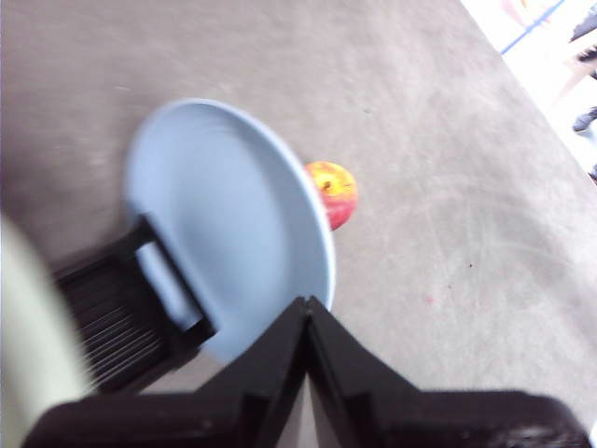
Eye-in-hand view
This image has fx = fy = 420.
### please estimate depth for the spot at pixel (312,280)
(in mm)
Estimated at 289 millimeters.

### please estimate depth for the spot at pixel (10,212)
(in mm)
Estimated at 348 millimeters.

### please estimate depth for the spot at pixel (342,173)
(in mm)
Estimated at 455 millimeters.

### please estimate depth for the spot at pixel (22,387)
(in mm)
Estimated at 217 millimeters.

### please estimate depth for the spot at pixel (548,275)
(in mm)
Estimated at 602 millimeters.

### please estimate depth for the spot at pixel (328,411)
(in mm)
Estimated at 87 millimeters.

